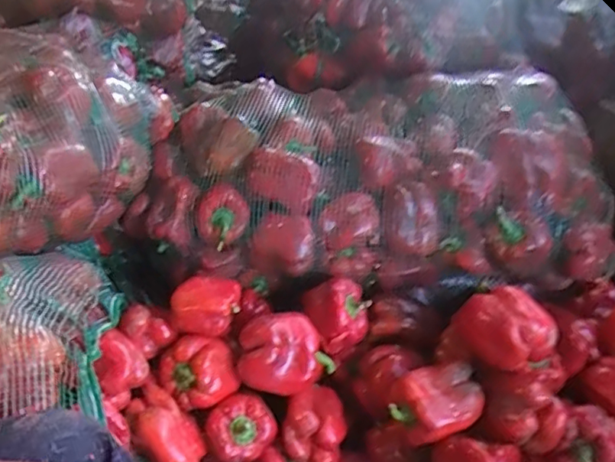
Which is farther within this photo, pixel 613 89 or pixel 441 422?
pixel 613 89

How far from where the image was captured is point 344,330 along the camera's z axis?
781 millimetres

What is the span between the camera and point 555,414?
675 mm

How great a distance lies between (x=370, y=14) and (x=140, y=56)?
2.830 ft

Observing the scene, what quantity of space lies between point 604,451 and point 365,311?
334 mm

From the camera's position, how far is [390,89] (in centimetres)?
108.6

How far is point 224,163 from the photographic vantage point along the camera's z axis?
950 millimetres

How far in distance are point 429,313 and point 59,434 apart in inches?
24.08

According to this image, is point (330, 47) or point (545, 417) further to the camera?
point (330, 47)

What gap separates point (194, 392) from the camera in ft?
2.36

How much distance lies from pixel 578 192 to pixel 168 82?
1.39 metres

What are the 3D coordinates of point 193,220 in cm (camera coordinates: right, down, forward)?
(-18.9, -1.7, 92.6)

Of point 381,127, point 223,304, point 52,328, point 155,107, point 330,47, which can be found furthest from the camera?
point 330,47

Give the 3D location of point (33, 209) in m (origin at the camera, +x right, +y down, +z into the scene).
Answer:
(-0.390, -0.030, 0.783)

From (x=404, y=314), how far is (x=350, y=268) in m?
0.10

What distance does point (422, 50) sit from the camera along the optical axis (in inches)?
44.33

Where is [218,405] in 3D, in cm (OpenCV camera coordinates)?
(-11.5, 22.4, 72.1)

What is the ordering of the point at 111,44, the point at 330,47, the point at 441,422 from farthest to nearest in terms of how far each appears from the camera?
the point at 111,44 → the point at 330,47 → the point at 441,422

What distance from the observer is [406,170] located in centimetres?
87.8

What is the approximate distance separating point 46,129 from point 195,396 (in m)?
0.55

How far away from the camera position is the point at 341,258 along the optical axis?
0.86 metres

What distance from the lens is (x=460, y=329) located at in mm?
757

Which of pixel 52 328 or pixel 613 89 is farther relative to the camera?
pixel 613 89
